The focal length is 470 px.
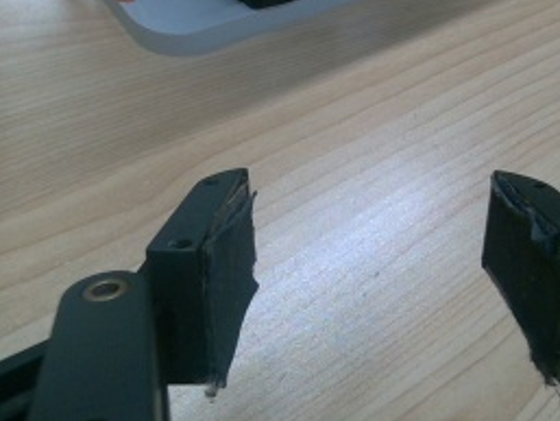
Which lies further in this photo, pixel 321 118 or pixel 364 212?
pixel 321 118

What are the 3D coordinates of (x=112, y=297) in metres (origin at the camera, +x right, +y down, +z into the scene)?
(-0.025, 0.013, 0.076)

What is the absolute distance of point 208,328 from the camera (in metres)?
0.08

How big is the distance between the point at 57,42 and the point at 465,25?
8.08 inches

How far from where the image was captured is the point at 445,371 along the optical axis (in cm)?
15.4

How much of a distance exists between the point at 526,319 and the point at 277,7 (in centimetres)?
19.2

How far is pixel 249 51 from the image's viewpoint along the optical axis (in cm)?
22.7

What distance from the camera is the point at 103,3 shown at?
9.21 inches

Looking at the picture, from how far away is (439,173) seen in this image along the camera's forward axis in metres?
0.20

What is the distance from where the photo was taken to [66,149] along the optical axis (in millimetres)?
189

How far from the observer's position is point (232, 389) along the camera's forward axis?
0.484ft

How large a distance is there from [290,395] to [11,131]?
0.467 feet

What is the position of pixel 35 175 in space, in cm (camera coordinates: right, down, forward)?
(-8.7, -1.3, 18.2)

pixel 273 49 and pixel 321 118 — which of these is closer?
pixel 321 118

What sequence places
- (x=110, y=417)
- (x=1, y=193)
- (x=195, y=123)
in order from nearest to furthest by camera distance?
(x=110, y=417) < (x=1, y=193) < (x=195, y=123)

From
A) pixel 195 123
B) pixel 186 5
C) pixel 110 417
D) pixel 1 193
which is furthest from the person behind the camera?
pixel 186 5

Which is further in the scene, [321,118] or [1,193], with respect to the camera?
[321,118]

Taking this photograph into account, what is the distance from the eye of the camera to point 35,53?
0.21m

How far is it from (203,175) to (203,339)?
0.11 metres

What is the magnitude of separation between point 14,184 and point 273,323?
10.5 centimetres

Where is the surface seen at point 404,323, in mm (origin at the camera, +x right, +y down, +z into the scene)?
(44, 40, 162)

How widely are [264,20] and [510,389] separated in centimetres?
19.1

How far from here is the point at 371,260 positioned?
0.570 feet
